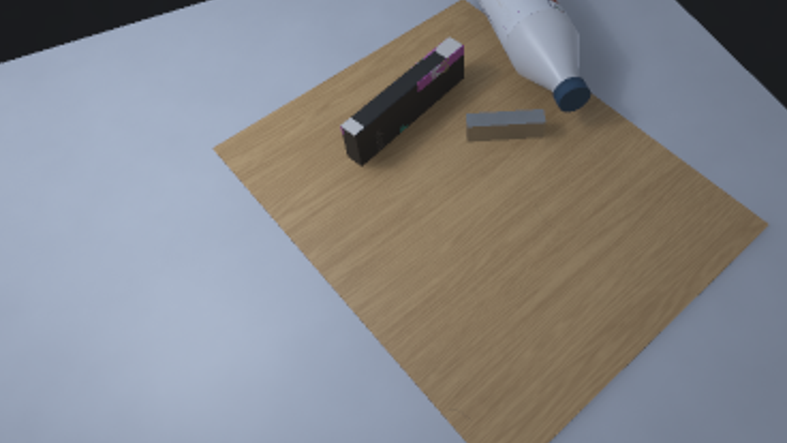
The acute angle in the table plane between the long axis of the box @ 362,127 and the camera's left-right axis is 47°.
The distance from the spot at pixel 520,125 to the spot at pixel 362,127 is 0.136 meters.
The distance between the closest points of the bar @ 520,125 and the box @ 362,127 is 0.041 meters.
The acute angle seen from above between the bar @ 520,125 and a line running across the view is 1°.
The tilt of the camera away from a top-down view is 32°.
